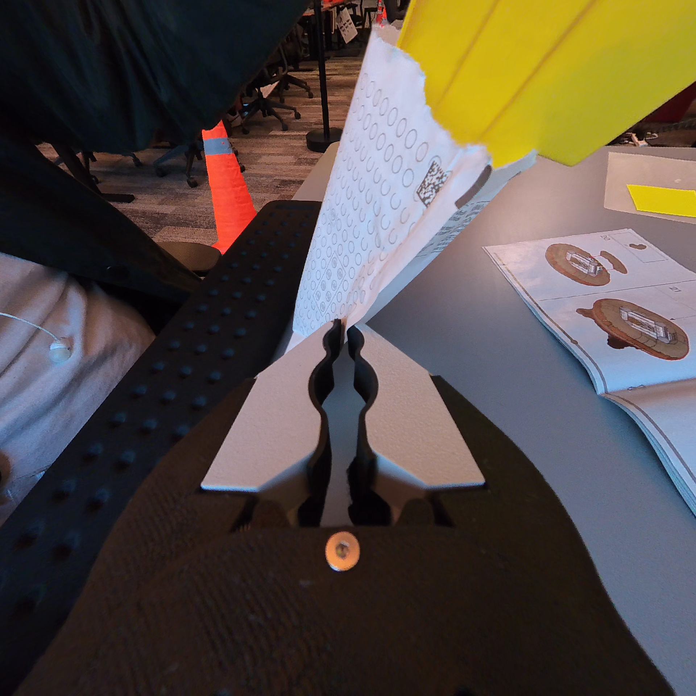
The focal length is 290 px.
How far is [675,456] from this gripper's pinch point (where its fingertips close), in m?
0.212

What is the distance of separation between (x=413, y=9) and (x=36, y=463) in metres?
0.343

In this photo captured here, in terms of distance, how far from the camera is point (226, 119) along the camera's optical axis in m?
2.861

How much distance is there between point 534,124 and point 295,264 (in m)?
0.234

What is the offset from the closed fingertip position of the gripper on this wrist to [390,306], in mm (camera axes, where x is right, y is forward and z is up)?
(43, 127, 27)

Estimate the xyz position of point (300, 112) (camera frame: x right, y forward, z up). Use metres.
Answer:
(-0.539, 3.299, 2.660)

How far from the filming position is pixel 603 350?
8.98 inches

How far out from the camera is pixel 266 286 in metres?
0.277

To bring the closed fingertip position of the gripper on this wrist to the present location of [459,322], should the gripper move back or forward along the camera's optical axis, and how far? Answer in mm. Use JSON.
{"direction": "forward", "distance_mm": 110}

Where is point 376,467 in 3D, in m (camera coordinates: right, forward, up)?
(0.007, 0.070, -0.029)

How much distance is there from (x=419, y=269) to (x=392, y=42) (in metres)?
0.082

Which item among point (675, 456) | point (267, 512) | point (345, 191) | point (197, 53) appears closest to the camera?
point (267, 512)

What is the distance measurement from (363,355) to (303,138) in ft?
10.922

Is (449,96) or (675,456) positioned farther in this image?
(675,456)

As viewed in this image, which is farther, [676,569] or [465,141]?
[676,569]

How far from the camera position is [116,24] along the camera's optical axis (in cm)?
22.6

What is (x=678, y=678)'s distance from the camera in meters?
0.126

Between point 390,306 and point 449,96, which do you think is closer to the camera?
point 449,96

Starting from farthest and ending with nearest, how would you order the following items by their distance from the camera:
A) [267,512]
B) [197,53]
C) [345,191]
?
1. [197,53]
2. [345,191]
3. [267,512]

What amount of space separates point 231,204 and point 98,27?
4.163 feet

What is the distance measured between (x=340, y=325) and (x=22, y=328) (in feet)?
0.851

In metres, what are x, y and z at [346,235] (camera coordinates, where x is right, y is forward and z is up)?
(-0.001, 0.138, 0.053)

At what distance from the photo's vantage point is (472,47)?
84 mm

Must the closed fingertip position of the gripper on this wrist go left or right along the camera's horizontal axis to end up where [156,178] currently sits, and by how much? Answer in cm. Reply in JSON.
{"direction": "left", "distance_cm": 151.3}

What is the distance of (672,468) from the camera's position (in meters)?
0.172

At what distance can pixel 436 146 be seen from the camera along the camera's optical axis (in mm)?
87

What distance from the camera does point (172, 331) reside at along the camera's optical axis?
0.242m
